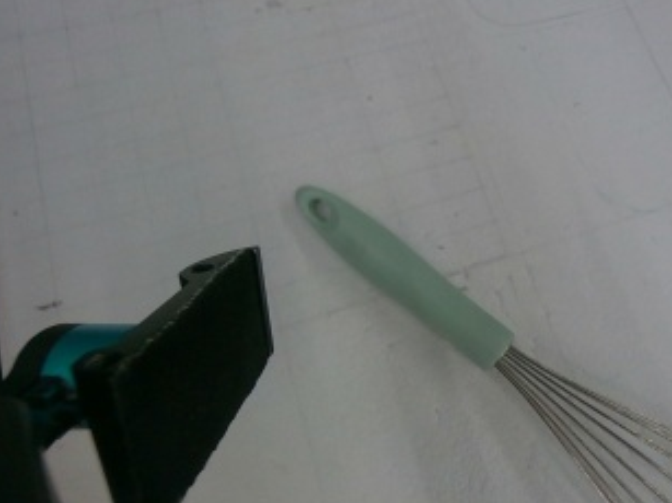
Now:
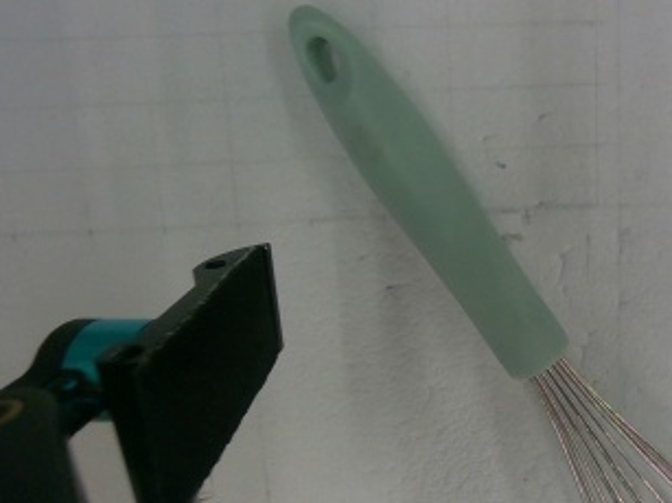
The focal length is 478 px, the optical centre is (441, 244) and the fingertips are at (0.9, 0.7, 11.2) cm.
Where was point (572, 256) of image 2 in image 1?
[504, 292]
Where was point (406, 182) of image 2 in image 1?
[384, 263]
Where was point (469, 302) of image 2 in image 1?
[444, 330]
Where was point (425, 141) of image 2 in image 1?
[390, 238]
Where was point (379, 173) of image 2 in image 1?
[367, 263]
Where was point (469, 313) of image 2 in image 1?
[442, 335]
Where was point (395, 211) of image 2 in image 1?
[380, 283]
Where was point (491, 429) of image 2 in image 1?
[490, 432]
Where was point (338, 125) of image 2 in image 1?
[335, 243]
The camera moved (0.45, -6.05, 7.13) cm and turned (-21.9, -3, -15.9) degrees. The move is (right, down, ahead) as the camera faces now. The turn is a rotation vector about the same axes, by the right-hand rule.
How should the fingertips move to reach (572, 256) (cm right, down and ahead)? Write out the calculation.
Same point in image 1: (504, 292)
Lens distortion: small
Corrected for the turn = (504, 292) rotated by (21.9, 3, 15.9) degrees = (542, 128)
Shift in y = 128 - 256 = -128 px
Pixels from centre = 128 - 244 = -116 px
Depth = (focal length * move down - pixels from centre * move ahead) / shift = (478 * (-6.05) - (-116) * 7.13) / (-128) = (-2891.9 - (-827.08)) / (-128) = -2064.82 / (-128) = 16.1 cm
Right of the camera = (x - centre x) * depth / focal length = (572 - 441) * 16.1 / 478 = 4.4 cm
Down from the camera = (y - centre y) * depth / focal length = (256 - 244) * 16.1 / 478 = 0.4 cm
From the fingertips = (right, down, depth) - fingertips = (4.4, 0.4, 16.1) - (0.9, 0.7, 11.2) = (3.5, -0.3, 4.9) cm
Between the fingers? no
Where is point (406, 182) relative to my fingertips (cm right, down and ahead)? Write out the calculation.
Same point in image 1: (384, 263)
Lens distortion: small
Corrected for the turn = (384, 263) rotated by (21.9, 3, 15.9) degrees = (430, 62)
Shift in y = 62 - 182 = -120 px
Pixels from centre = 62 - 244 = -182 px
Depth = (focal length * move down - pixels from centre * move ahead) / shift = (478 * (-6.05) - (-182) * 7.13) / (-120) = (-2891.9 - (-1297.66)) / (-120) = -1594.24 / (-120) = 13.3 cm
Right of the camera = (x - centre x) * depth / focal length = (406 - 441) * 13.3 / 478 = -1.0 cm
Down from the camera = (y - centre y) * depth / focal length = (182 - 244) * 13.3 / 478 = -1.7 cm
From the fingertips = (right, down, depth) - fingertips = (-1.0, -1.7, 13.3) - (0.9, 0.7, 11.2) = (-1.9, -2.4, 2.1) cm
Between the fingers? no
